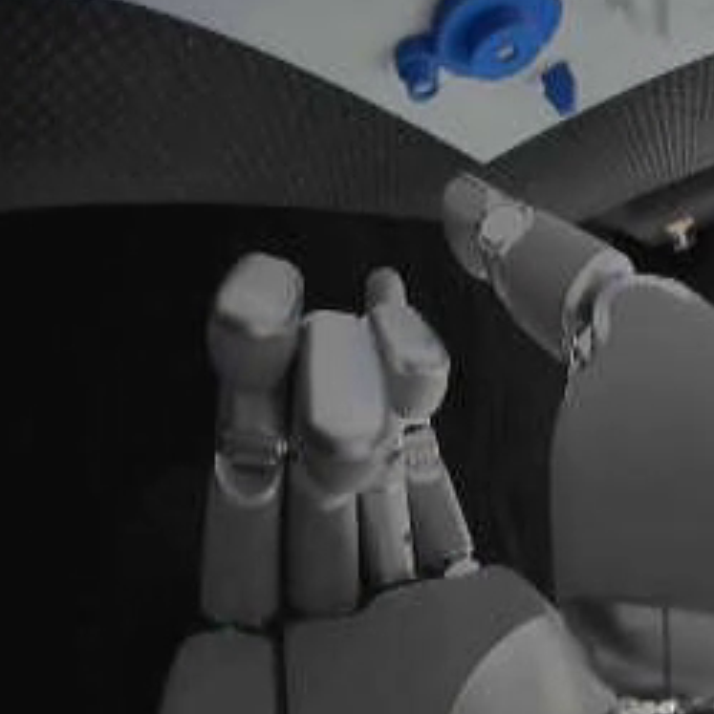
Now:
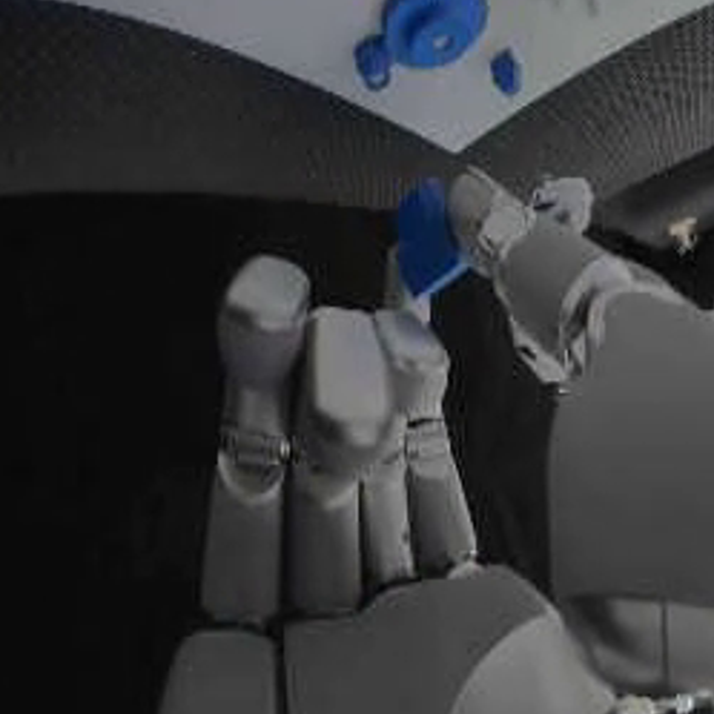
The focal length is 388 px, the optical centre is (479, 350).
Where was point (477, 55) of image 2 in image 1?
[536, 68]
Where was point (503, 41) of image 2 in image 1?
[562, 53]
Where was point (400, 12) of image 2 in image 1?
[460, 13]
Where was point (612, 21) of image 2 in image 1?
[677, 40]
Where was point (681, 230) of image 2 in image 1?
[678, 230]
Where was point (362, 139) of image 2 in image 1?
[386, 148]
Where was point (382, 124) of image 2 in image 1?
[411, 133]
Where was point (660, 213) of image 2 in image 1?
[660, 214]
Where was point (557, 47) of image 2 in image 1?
[616, 62]
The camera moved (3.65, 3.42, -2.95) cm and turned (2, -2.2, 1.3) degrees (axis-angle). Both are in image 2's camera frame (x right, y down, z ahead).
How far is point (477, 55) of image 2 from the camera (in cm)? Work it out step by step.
In image 1: (536, 68)
Lens distortion: too large to triangulate
Depth by eye ≈ 23.6 cm
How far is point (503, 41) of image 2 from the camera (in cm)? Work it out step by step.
In image 1: (562, 53)
Lens distortion: too large to triangulate
Depth by eye ≈ 23.0 cm
